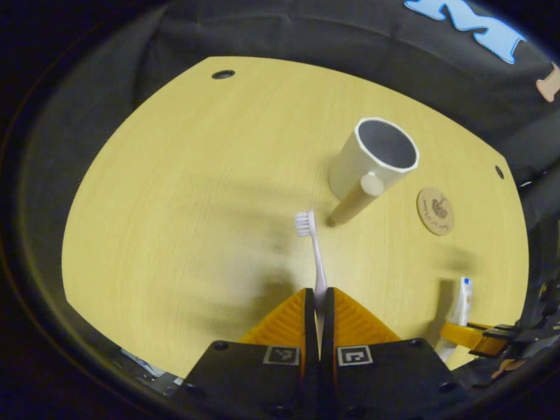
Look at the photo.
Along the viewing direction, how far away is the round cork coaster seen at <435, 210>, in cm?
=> about 27.2 cm
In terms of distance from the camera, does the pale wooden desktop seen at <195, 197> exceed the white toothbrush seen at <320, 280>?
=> yes
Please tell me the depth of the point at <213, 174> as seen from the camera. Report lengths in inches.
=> about 10.7 in
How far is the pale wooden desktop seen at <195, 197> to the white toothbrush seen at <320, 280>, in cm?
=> about 20.2 cm
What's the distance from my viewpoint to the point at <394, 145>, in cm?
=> about 21.5 cm
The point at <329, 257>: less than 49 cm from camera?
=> yes
